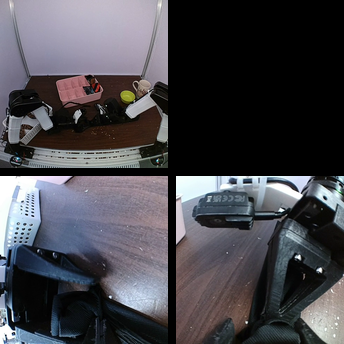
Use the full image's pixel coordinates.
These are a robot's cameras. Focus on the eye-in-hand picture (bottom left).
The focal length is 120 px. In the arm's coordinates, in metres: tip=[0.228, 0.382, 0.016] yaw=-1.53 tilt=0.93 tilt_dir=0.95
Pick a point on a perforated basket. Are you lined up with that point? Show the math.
Perforated basket: at (23, 214)
Spot straight below the gripper: (100, 322)
Gap right in the picture ~ -0.190 m
Gap up in the picture ~ 0.169 m
Picture right, in the arm's axes = (cos(yaw), sin(yaw)) = (cos(-1.53), sin(-1.53)) = (0.041, -0.999)
Picture up, in the arm's axes = (-sin(yaw), cos(yaw)) = (0.999, 0.041)
Move = gap right * picture right + gap up * picture up = -0.190 * (0.041, -0.999) + 0.169 * (0.999, 0.041) = (0.161, 0.197) m
New position = tip + move = (0.228, 0.382) + (0.161, 0.197) = (0.389, 0.579) m
Length of the move = sqrt(0.161**2 + 0.197**2) = 0.254 m
Lined up (within 0.02 m)? 0.254 >= 0.02, so no
